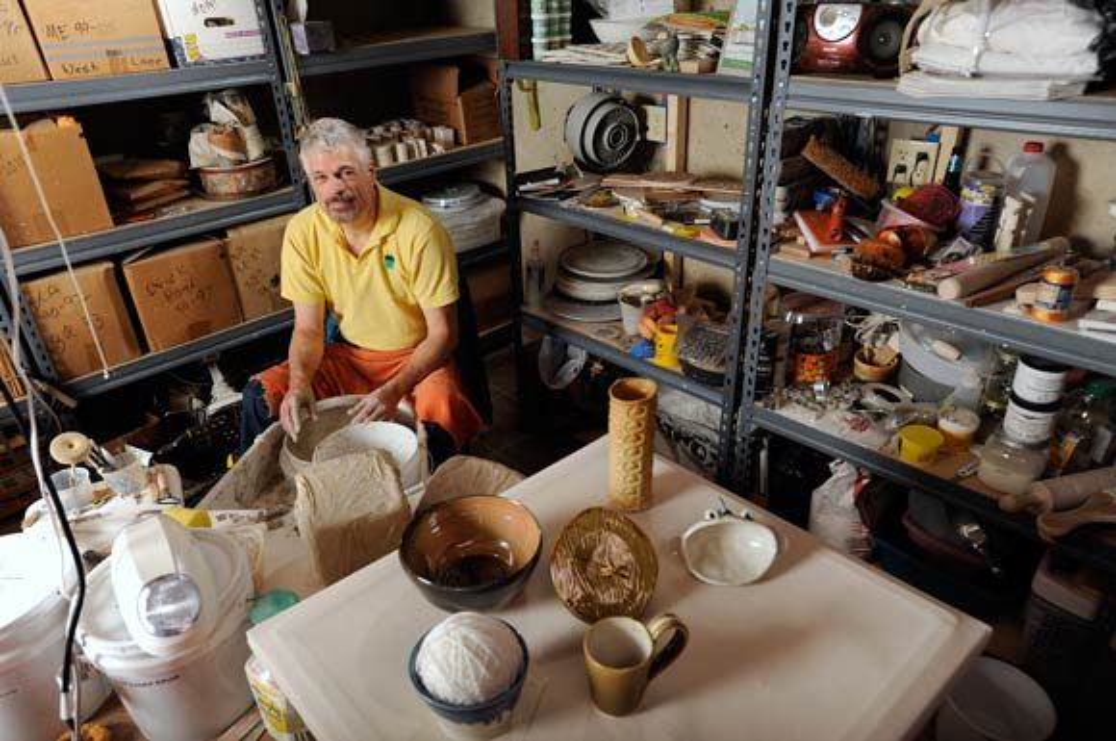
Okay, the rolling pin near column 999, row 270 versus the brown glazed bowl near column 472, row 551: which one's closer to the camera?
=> the brown glazed bowl
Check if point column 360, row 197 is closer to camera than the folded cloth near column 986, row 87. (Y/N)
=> N
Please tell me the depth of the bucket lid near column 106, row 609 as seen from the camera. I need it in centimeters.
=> 141.4 cm
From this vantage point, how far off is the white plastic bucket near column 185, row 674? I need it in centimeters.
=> 139.7 cm
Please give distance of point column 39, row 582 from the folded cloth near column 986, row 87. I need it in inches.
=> 77.5 in
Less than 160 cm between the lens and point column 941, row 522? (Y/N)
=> N
